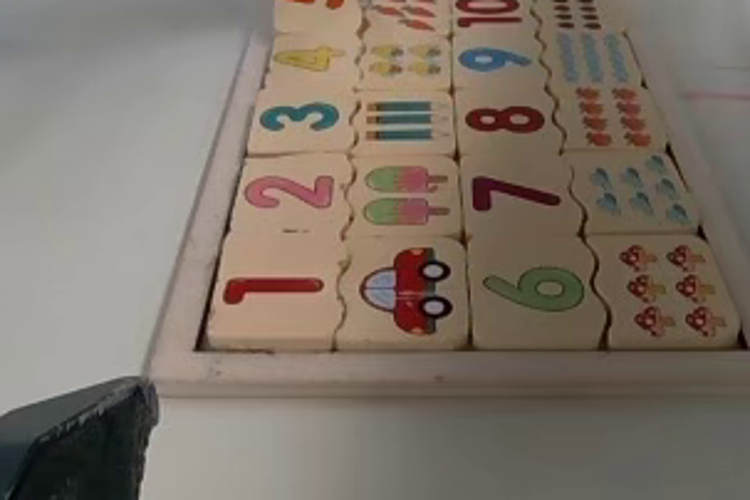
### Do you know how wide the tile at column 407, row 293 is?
Just about 0.027 meters.

